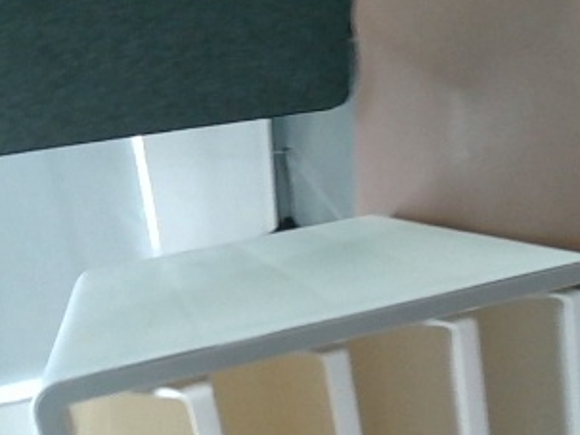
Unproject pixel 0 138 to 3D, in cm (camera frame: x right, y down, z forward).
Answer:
(-100.4, -26.4, 271.4)

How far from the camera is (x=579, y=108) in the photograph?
1.309 ft

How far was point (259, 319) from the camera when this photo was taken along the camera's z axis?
360 mm

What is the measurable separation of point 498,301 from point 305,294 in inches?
4.03

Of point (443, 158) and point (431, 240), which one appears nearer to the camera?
point (431, 240)

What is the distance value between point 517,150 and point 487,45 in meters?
0.074

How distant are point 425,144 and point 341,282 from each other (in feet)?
0.748

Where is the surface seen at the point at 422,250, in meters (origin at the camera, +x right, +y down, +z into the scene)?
(0.085, 0.021, 0.474)

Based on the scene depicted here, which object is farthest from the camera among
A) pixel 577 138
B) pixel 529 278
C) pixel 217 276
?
pixel 217 276

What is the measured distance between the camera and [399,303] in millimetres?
346

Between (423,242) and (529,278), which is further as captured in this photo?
(423,242)

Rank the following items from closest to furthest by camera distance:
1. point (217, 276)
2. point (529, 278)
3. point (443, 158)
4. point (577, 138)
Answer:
point (529, 278), point (577, 138), point (217, 276), point (443, 158)

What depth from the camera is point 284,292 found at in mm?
413

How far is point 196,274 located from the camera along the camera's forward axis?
525 mm

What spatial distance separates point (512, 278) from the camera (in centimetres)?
36.0

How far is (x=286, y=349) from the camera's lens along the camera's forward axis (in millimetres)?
334

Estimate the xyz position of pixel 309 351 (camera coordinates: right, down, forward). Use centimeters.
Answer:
(0.9, 6.4, 34.9)

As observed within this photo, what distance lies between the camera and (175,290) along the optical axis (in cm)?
47.7

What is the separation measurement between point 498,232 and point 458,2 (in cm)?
15.9

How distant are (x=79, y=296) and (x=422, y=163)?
0.957 feet

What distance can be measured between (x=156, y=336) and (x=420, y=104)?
33.4cm

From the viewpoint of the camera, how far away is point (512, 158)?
0.477 meters
